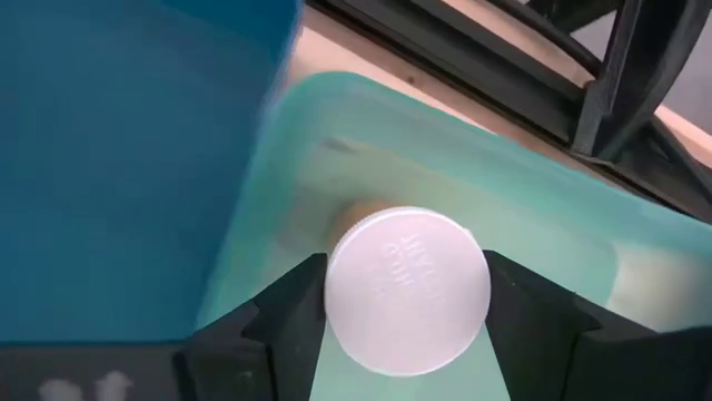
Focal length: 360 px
In the real world, how wide is the bottle at <407, 287> in inches? Tell me briefly. Answer: It's about 1.7 inches across.
Estimate the camera's range to the bottle at <407, 287>. Measure in inches. Tell me briefly. Answer: It's about 3.7 inches away.
